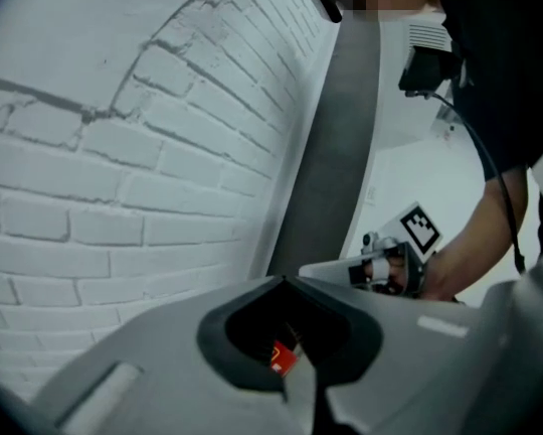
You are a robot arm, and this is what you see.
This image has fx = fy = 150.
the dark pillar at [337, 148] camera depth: 40.4cm
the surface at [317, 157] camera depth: 43.7cm
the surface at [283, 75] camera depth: 31.2cm
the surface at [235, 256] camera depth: 40.0cm
